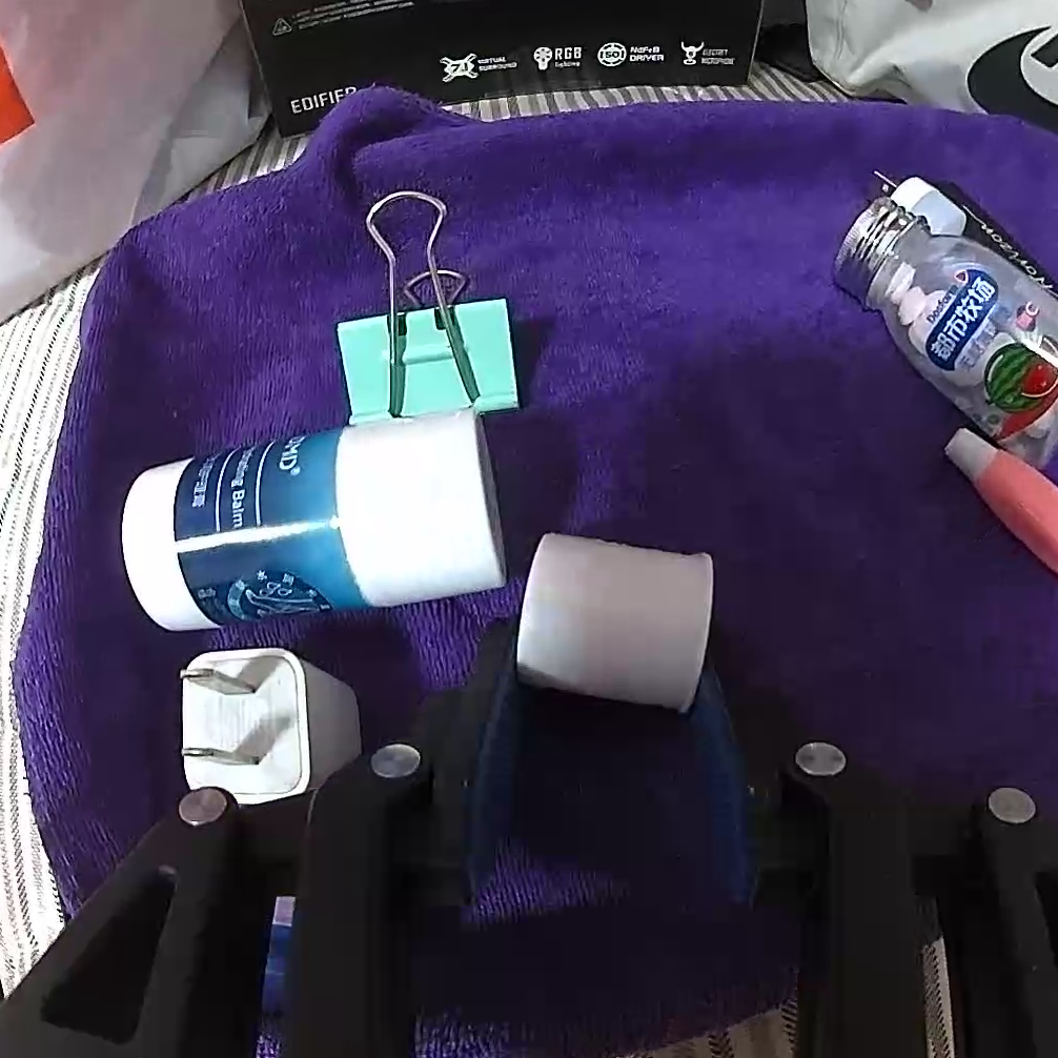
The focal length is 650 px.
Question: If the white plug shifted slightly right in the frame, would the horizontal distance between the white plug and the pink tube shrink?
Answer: Yes.

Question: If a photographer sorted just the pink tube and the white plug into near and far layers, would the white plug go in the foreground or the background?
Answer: The foreground.

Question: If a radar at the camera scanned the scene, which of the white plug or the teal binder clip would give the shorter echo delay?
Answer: The white plug.

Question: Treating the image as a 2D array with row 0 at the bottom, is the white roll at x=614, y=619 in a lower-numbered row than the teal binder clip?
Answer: Yes.

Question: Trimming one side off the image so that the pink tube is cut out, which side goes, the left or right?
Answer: Right.

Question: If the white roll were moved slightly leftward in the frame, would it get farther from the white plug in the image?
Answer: No.

